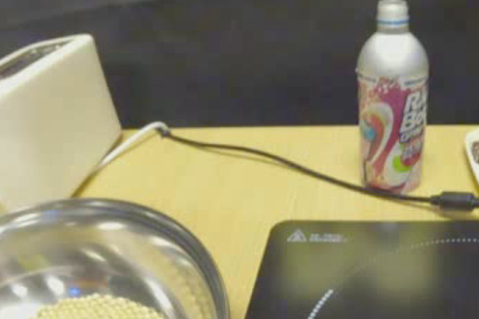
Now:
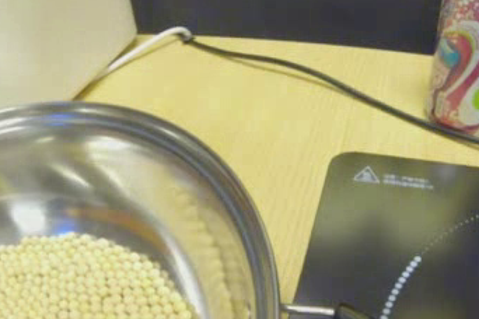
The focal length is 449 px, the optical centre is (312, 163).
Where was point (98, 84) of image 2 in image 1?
[95, 177]
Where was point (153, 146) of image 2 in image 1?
[142, 225]
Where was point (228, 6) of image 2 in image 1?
[197, 98]
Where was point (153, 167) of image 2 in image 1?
[145, 241]
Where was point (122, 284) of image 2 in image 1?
out of view
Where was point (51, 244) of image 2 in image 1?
[81, 303]
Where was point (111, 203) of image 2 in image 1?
[122, 271]
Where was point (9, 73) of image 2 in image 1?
[21, 173]
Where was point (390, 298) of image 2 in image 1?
out of view
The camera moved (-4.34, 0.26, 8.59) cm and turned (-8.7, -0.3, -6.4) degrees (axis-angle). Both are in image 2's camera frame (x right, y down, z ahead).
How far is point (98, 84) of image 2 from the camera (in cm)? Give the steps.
Match in image 1: (95, 177)
Lens distortion: too large to triangulate
Depth ≈ 41.3 cm
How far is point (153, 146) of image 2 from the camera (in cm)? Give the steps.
Match in image 1: (142, 225)
Lens distortion: too large to triangulate
Depth ≈ 22.7 cm
